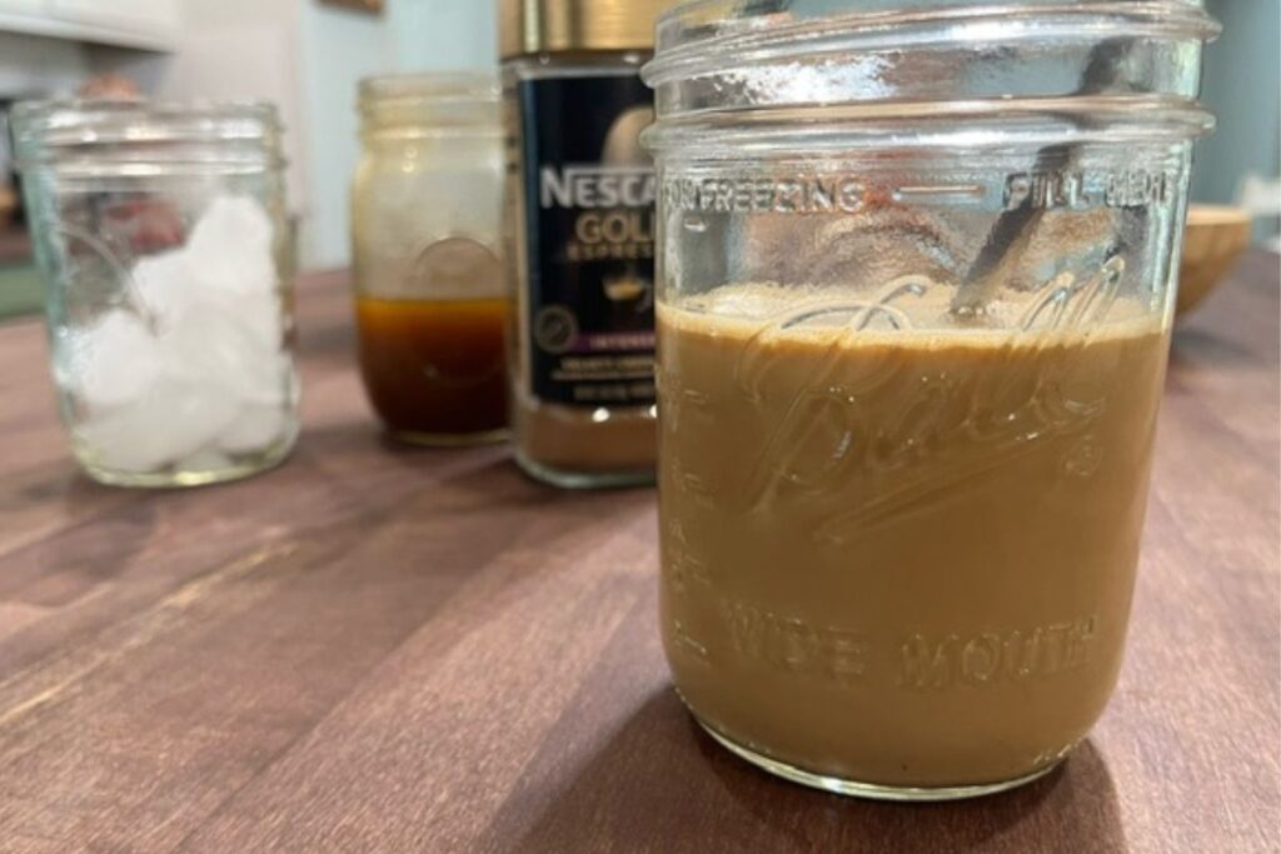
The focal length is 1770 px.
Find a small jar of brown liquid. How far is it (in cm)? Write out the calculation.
Position in the image: (430, 256)
Opposite edges: (423, 74), (438, 443)
Size in pixels = √((438 - 423)² + (443 - 74)²) = 369 px
True size ≈ 11.8 cm
Depth = focal length · true size / size in pixels = 1770 · 11.8 / 369 = 56.6 cm
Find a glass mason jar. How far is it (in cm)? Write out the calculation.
Position in the image: (163, 285)
Opposite edges: (131, 105), (202, 482)
Size in pixels = √((202 - 131)² + (482 - 105)²) = 384 px
True size ≈ 11.3 cm
Depth = focal length · true size / size in pixels = 1770 · 11.3 / 384 = 52.1 cm
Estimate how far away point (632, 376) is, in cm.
51.6
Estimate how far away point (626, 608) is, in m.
0.43
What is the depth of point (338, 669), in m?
0.40
